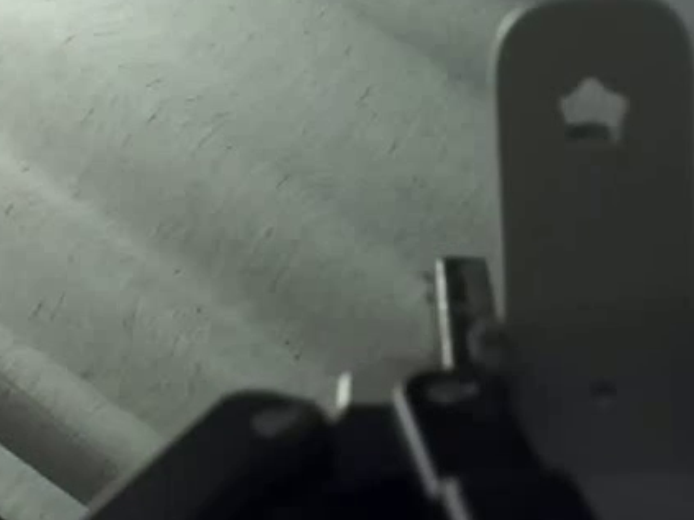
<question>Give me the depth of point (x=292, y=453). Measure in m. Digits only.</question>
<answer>0.12</answer>
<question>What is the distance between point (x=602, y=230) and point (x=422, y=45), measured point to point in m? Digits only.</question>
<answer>1.88</answer>
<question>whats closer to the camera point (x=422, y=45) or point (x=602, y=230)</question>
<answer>point (x=602, y=230)</answer>
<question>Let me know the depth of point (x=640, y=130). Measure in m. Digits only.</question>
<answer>0.14</answer>
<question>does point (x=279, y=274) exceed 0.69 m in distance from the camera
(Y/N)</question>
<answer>Y.</answer>
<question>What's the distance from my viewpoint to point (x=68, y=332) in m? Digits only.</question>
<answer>1.47</answer>
